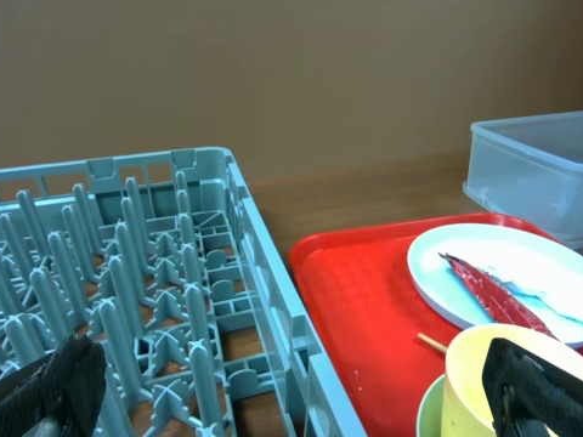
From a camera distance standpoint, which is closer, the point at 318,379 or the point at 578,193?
the point at 318,379

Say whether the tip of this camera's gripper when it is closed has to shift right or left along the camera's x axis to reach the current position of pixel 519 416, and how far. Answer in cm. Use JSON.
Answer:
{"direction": "right", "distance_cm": 4.8}

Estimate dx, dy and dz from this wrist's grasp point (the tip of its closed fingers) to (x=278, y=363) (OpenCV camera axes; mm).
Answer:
(-8, 62, 166)

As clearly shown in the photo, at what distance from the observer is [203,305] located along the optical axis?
0.846 feet

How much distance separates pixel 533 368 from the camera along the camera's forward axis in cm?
7.6

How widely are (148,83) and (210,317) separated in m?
0.358

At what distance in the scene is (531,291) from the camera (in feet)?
1.212

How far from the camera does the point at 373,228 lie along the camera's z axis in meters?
0.466

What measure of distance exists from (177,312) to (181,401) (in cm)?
10.4

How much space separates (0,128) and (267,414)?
49.7cm

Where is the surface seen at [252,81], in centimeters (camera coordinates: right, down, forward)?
(-5.8, -20.1, 57.9)

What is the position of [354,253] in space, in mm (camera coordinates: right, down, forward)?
(71, 39, 445)

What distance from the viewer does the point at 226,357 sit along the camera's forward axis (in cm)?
32.0

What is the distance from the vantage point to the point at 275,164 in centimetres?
65.0

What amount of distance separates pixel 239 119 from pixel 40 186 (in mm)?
281

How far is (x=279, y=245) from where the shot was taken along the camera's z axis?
0.466 meters

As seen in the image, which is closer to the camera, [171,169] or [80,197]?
[80,197]

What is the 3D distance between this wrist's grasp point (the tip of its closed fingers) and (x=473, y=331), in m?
0.166

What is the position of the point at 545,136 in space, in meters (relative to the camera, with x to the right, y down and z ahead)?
(0.378, -0.122, 0.578)

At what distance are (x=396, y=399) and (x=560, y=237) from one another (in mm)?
309

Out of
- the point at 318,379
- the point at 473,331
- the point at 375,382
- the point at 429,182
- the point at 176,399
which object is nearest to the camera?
the point at 318,379

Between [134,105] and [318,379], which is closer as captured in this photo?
[318,379]

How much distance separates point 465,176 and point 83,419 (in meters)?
0.661

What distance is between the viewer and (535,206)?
18.41 inches

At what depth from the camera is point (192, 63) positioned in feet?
1.780

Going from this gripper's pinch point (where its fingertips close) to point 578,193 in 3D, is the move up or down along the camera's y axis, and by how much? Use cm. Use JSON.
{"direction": "up", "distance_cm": 6.0}

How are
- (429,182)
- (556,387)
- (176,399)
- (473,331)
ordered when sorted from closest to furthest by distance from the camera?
(556,387) → (473,331) → (176,399) → (429,182)
